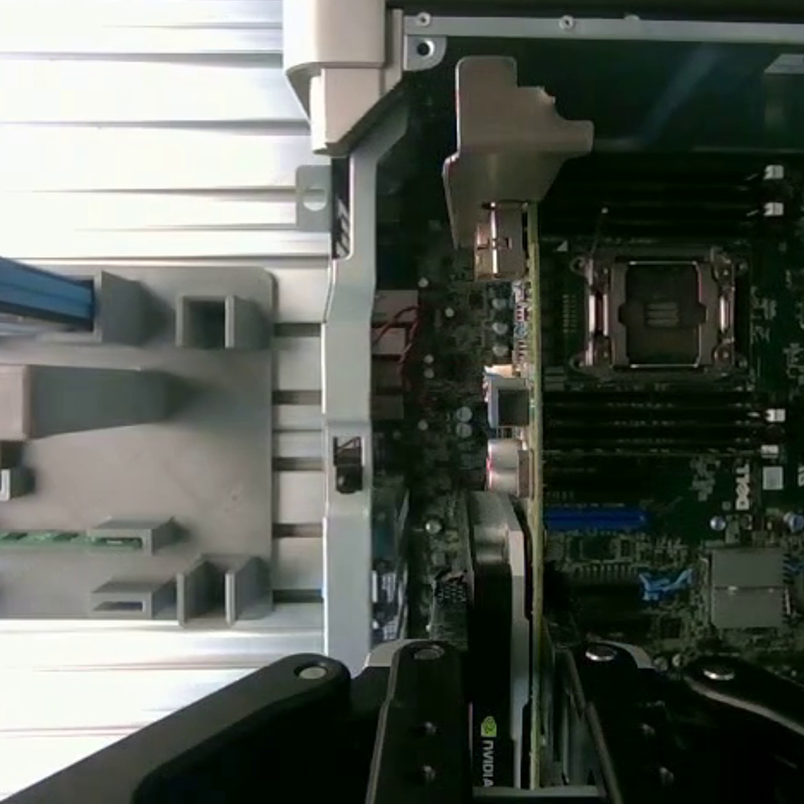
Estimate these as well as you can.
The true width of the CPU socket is 8 cm.
